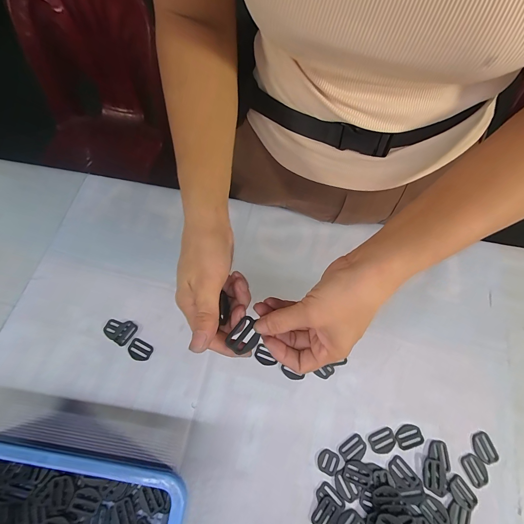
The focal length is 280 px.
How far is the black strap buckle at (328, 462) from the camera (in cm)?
33.3
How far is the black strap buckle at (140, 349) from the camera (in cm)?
37.7
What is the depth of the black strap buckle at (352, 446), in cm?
33.8
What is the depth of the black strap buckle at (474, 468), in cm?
33.2
